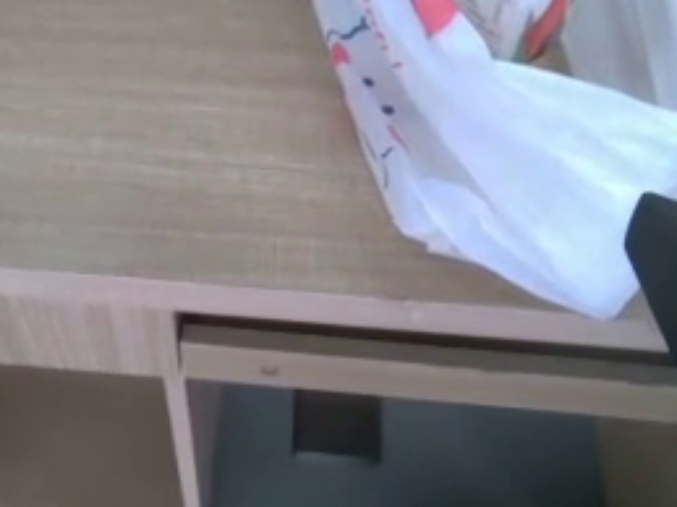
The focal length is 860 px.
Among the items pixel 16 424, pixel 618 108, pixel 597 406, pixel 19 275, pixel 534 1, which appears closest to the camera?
pixel 618 108

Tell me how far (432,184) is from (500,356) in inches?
5.80

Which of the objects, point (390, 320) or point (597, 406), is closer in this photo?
point (390, 320)

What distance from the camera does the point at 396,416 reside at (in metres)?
1.143

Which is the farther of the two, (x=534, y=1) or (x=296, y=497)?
(x=296, y=497)

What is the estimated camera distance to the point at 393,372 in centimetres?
51.1

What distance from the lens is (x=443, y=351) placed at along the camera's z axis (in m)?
0.501

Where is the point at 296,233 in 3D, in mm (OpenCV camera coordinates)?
(-21, -9, 425)

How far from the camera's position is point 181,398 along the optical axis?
1.920 ft

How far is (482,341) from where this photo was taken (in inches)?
19.76

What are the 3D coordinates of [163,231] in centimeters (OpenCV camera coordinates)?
(-8.6, -1.0, 41.5)

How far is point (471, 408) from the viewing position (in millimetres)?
1151

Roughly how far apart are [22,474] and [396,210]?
2.154 feet

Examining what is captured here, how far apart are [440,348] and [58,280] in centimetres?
21.9

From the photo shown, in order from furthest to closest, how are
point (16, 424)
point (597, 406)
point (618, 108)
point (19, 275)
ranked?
point (16, 424), point (597, 406), point (19, 275), point (618, 108)

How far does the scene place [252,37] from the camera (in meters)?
0.499

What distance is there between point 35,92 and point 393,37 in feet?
0.654

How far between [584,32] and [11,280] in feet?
1.081

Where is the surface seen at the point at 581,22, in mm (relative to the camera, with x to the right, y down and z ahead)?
(129, -125, 493)

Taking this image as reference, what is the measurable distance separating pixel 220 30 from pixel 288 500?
0.698 m

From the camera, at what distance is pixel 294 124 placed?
46.5 centimetres

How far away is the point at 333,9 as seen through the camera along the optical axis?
46.8 cm

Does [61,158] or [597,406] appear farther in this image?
[597,406]
